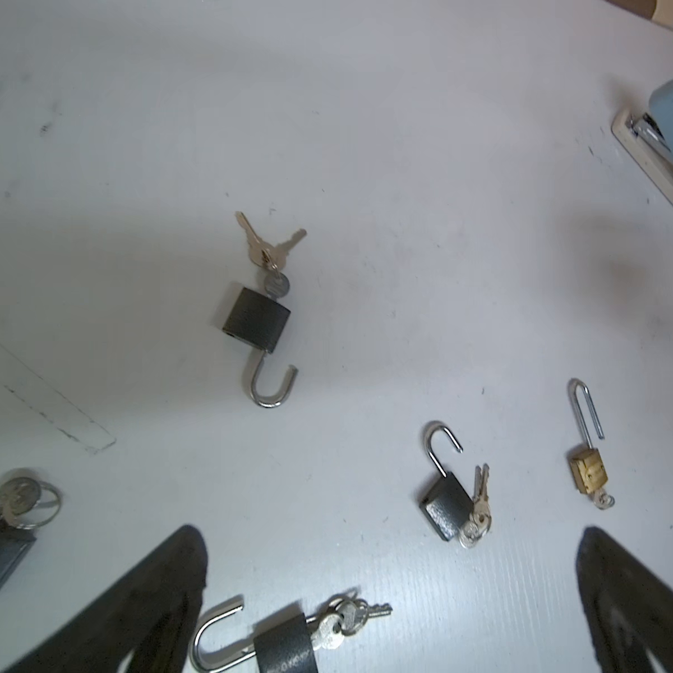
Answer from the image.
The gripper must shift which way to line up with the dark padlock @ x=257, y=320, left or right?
Left
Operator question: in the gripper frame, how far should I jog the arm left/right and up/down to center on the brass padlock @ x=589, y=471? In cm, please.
16.4cm to the right, 14.3cm down
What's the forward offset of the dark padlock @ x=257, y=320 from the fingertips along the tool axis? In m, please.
~0.148m
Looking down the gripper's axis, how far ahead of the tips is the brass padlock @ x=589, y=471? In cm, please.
~16.5cm
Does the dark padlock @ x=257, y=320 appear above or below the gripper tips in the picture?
Above
